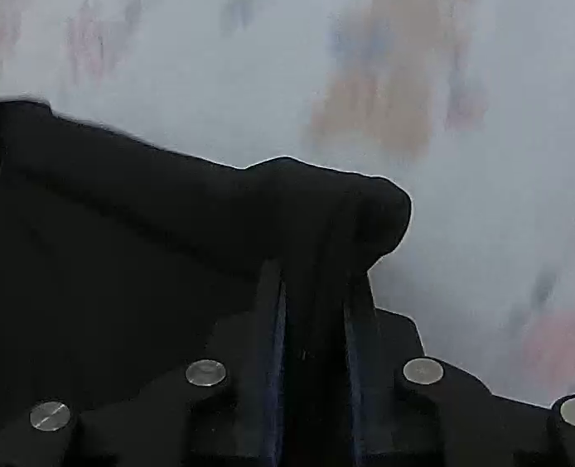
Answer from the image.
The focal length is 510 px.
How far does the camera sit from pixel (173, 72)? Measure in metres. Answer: 0.192 metres.
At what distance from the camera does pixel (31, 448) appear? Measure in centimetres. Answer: 6.0 centimetres.
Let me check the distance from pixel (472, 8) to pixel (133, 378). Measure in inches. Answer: 6.3 inches.
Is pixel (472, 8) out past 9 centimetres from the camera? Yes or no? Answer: Yes.
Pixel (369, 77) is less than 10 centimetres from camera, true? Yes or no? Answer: No.
